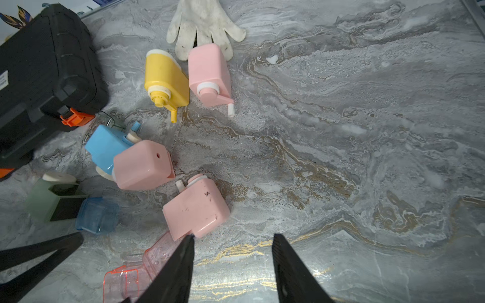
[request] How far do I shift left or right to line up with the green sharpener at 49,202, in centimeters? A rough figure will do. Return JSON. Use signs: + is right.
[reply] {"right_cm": -33}
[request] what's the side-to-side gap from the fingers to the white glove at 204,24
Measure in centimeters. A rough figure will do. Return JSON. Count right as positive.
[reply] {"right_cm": -6}
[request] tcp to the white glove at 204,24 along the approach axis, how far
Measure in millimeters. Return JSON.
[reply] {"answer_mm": 353}
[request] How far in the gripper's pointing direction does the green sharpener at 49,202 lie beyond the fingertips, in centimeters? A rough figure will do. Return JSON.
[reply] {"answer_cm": 16}
